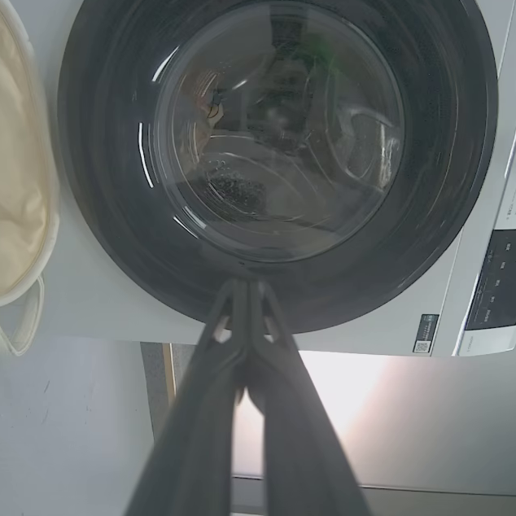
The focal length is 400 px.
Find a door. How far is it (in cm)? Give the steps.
Location: (453, 127)
Edge pixels: (59, 148), (491, 148)
Size in the image = 491 - 59 = 432 px
True size: about 48.3 cm
Depth = focal length * true size / size in the image = 400 * 48.3 / 432 = 44.7 cm
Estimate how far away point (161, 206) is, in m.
0.51
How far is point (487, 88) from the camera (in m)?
0.41
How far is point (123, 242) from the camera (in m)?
0.51
